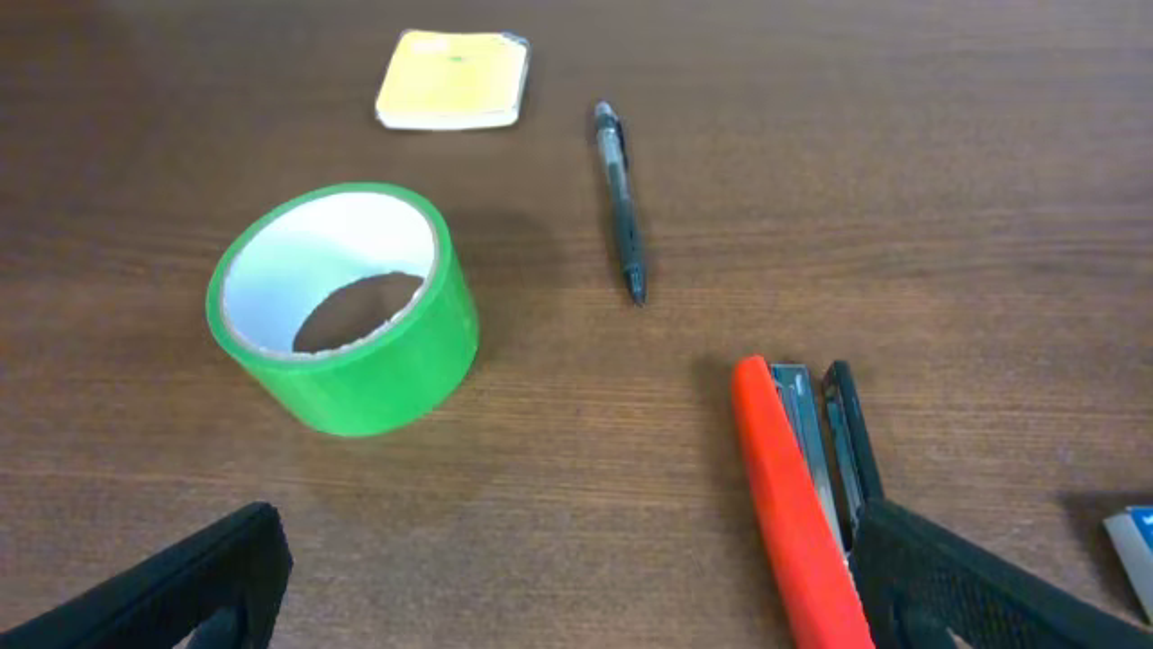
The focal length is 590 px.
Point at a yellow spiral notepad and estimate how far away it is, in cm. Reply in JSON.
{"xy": [454, 78], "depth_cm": 34.6}
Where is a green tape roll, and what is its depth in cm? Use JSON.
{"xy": [357, 231], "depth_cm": 24.6}
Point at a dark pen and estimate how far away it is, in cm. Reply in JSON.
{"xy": [609, 134], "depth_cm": 30.9}
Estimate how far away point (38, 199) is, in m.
0.326
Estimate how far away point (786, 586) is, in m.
0.173
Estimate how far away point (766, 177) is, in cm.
29.2
